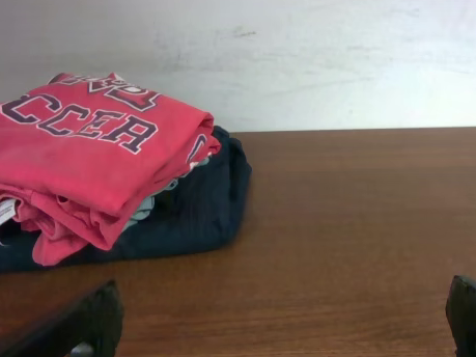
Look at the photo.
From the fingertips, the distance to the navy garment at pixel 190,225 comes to twenty-six centimetres.
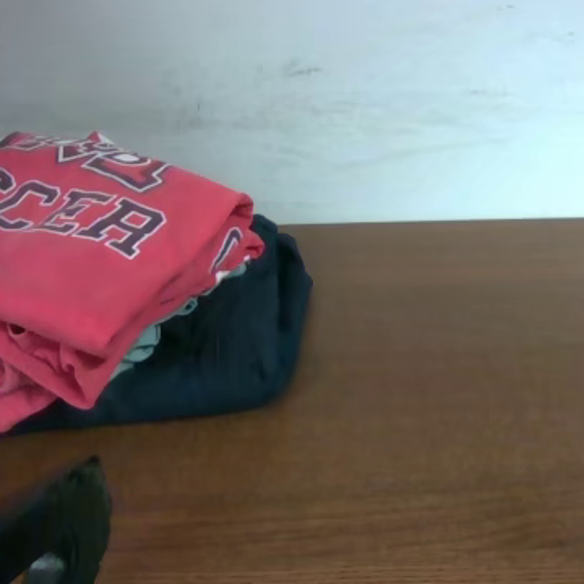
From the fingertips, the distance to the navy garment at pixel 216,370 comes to twenty-six centimetres.
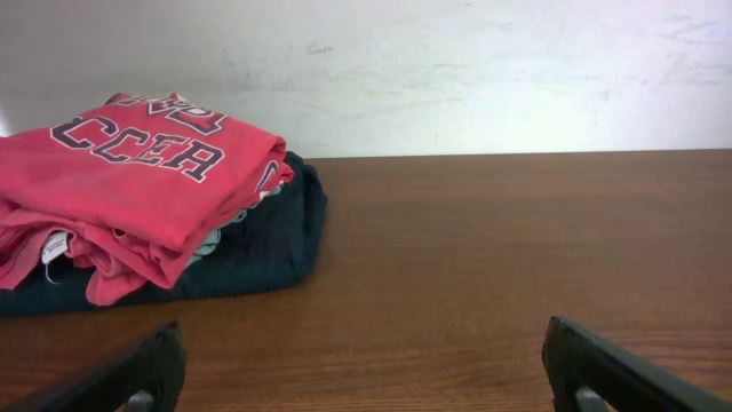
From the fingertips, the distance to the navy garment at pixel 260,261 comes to twenty-six centimetres.
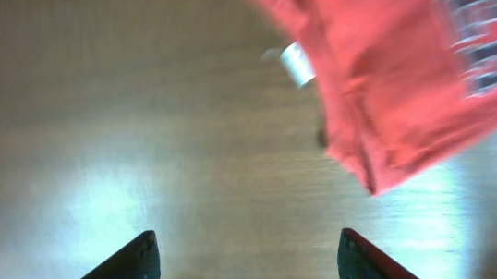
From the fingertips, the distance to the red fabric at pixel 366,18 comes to seventeen centimetres.
